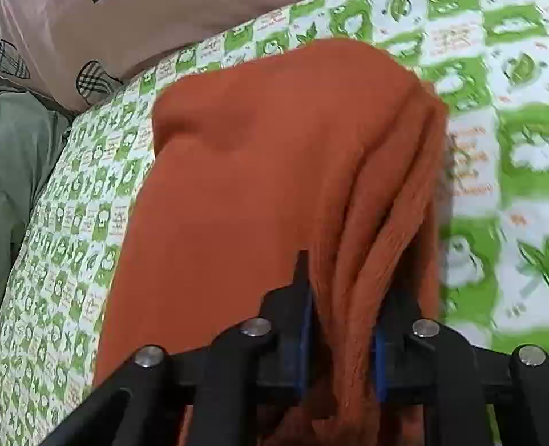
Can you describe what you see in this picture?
A black two-fingered gripper is at a piece of rust-orange cloth lying on a green and white leaf-patterned sheet, with other fabric in the background.

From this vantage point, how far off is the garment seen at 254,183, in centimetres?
15.1 cm

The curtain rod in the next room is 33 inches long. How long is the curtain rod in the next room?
33 inches

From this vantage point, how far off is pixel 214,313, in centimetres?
14.6 cm

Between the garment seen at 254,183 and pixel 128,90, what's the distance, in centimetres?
38.1 cm

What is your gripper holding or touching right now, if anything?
My gripper is pinching a fold of reddish-orange cloth.

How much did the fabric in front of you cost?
I can't tell its price from the photo.

